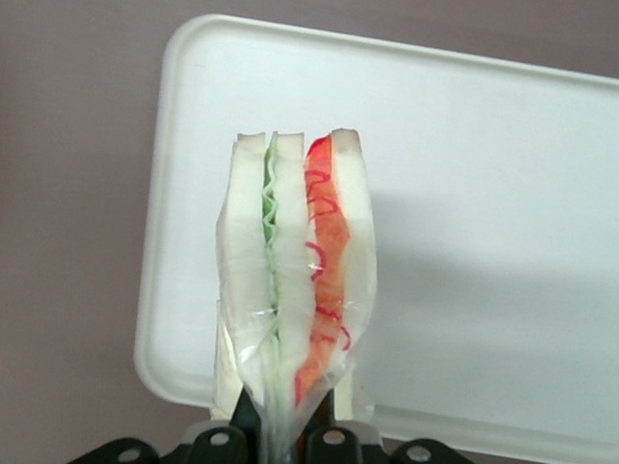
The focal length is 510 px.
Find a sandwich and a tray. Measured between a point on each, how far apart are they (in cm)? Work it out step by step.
Sandwich: pixel (297, 281), depth ≈ 15.3 cm
Tray: pixel (537, 241), depth ≈ 34.3 cm
Offset in the image plane ≈ 15.0 cm
Depth offset = 34.3 - 15.3 = 19.0 cm
Total distance = √(offset in the image plane² + depth offset²) = √(15.0² + 19.0²) = 24.2 cm
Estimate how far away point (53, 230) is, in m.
0.357
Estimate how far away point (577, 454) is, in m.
0.367
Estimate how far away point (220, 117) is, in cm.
33.7
